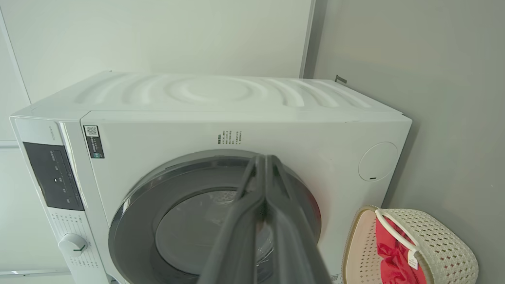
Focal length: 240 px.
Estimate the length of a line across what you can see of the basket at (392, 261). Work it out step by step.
Actual span ≈ 26.8 cm
Edge pixels: (342, 261), (476, 261)
Span in the image = 476 − 342 = 134 px
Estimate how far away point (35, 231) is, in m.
1.02
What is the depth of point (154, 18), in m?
0.80
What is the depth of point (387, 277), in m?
0.47
